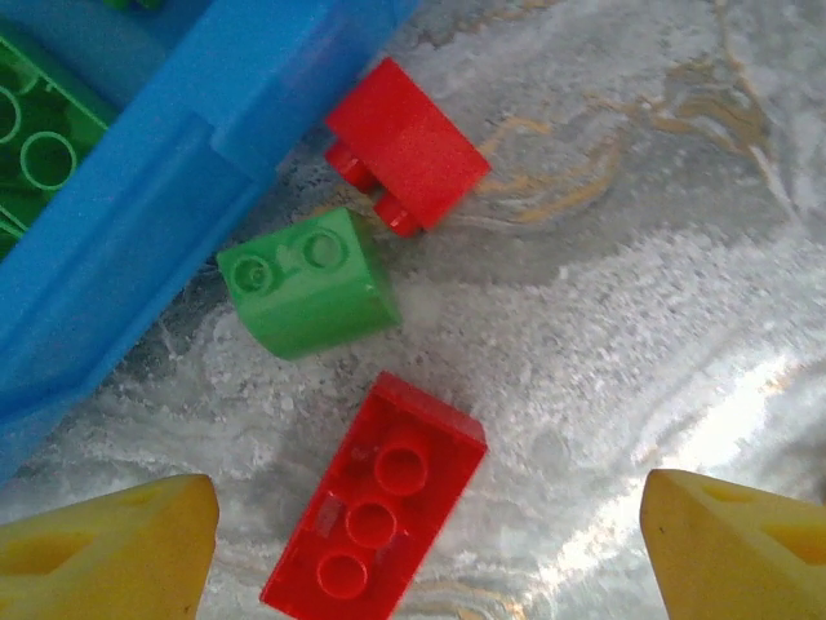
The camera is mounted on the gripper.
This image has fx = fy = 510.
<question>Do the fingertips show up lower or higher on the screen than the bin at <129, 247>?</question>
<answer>lower</answer>
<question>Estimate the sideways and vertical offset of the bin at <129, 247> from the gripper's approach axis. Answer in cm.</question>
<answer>left: 5.4 cm, then up: 4.3 cm</answer>
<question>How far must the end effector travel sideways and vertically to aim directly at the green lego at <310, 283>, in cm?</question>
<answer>left: 2.6 cm, then up: 2.9 cm</answer>
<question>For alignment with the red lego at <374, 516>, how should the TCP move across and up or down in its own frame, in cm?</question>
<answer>left: 1.3 cm, then down: 2.8 cm</answer>
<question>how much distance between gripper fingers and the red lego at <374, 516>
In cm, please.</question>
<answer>3.8 cm</answer>
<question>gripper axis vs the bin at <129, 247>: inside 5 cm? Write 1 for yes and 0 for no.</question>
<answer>0</answer>
